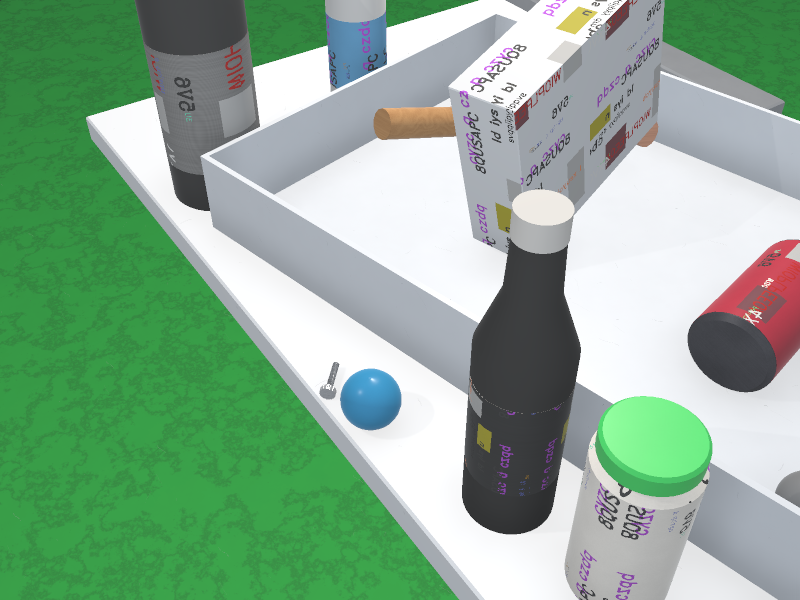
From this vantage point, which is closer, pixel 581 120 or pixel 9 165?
pixel 581 120

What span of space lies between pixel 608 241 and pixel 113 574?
1164 millimetres

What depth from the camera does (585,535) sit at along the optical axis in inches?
19.09

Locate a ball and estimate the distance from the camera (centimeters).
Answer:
[370,399], 59.6 centimeters

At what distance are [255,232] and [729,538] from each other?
438mm

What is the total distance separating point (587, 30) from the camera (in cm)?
64.5

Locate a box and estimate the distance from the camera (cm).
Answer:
[556,105], 64.5 cm

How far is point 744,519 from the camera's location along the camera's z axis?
1.677ft

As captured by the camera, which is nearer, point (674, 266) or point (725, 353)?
point (725, 353)

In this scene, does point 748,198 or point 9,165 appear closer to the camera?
point 748,198

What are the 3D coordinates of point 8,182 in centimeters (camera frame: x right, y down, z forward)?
(-109.2, -32.8, 247.5)

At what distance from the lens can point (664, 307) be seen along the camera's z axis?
0.714 metres

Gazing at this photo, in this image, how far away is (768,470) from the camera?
1.943ft

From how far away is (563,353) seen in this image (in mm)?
468

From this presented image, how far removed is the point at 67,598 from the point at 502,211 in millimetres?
1200

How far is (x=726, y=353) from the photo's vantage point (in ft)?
2.054

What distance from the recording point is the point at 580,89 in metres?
0.663

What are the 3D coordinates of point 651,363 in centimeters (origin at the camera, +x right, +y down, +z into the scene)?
(18.9, 4.8, 66.7)

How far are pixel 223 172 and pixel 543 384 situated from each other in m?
0.382
